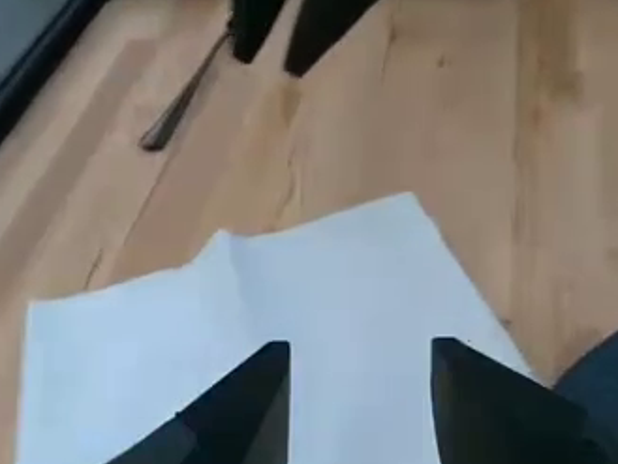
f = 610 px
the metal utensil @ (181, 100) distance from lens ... 449 millimetres.
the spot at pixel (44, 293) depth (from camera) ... 346 millimetres.
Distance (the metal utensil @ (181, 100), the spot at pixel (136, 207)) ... 106 millimetres.
